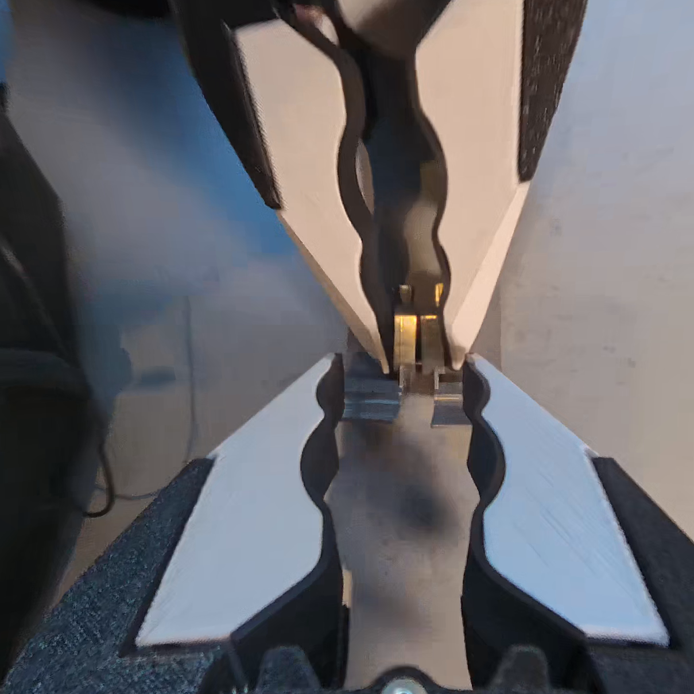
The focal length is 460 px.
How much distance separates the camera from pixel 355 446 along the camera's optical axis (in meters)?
0.17

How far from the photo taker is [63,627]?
6.4 centimetres

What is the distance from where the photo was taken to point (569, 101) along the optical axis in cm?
18.3

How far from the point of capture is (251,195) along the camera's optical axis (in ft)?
0.69

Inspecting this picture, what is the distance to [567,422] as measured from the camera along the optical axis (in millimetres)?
151

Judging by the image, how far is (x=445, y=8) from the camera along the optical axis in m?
0.11

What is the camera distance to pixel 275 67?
0.12 meters

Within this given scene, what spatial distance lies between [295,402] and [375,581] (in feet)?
0.28

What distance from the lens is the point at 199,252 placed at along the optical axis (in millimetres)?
208

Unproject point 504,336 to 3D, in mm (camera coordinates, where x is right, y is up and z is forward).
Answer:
(60, 3, 165)

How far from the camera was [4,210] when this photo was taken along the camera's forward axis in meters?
0.18

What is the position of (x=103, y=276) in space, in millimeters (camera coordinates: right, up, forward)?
(-99, 26, 217)

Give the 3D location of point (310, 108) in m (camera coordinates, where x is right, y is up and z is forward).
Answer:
(-0.007, 0.058, 0.126)
